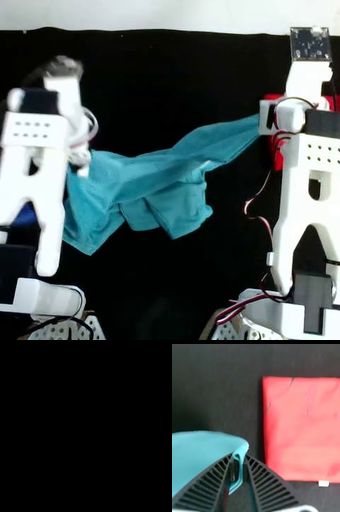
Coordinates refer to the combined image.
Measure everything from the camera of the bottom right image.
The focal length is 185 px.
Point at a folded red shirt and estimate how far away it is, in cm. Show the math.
Position in the image: (314, 426)
Edge pixels: (320, 378), (320, 480)
Span in the image = 480 - 378 = 102 px
Actual span ≈ 15.4 cm
Depth = focal length * actual span / span in the image = 185 * 15.4 / 102 = 27.9 cm
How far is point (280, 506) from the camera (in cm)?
8.3
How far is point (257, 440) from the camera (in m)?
0.273
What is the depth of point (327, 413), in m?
0.278
